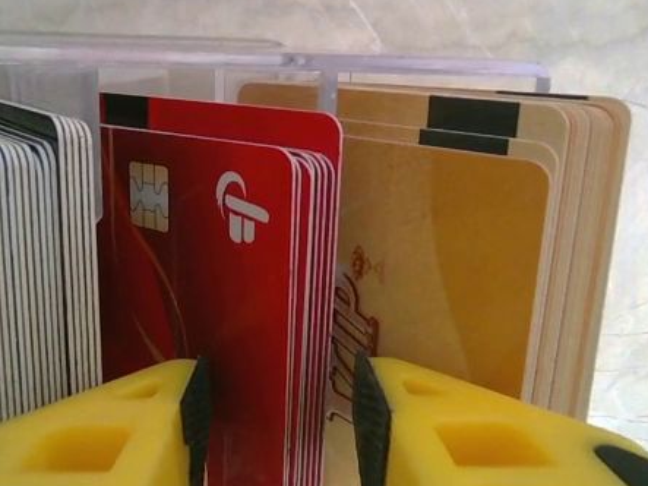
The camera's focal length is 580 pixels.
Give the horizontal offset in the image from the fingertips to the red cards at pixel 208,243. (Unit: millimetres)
11mm to the left
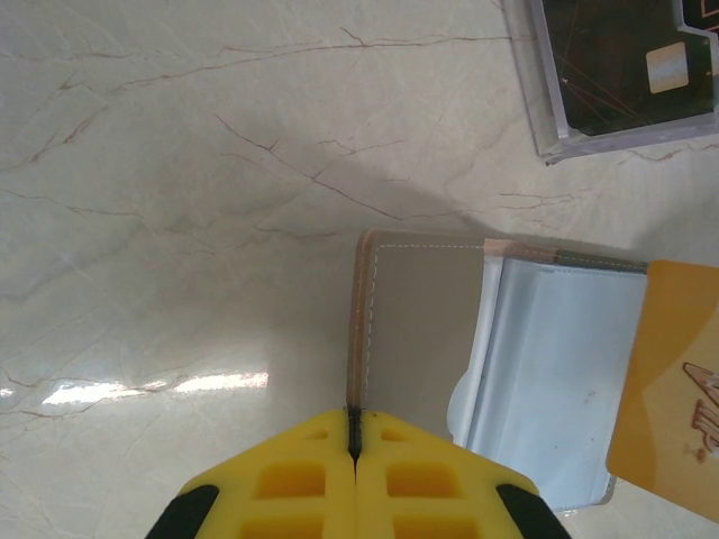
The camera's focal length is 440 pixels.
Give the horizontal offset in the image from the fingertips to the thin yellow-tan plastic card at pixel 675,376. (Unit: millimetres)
110mm to the right
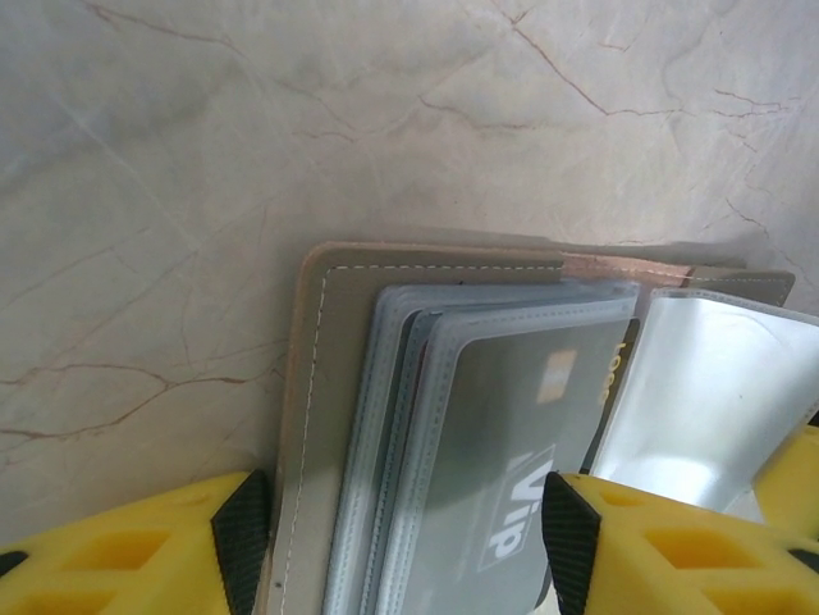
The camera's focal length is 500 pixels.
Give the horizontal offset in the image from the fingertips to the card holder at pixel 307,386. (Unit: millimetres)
17mm to the left
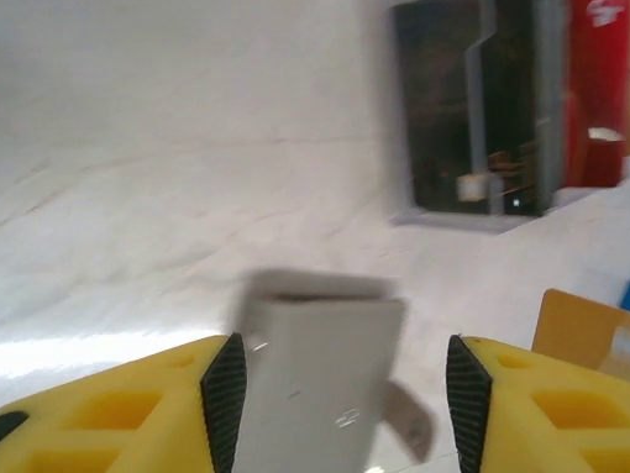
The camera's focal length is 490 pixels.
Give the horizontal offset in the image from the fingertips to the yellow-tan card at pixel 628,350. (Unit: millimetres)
87mm to the right
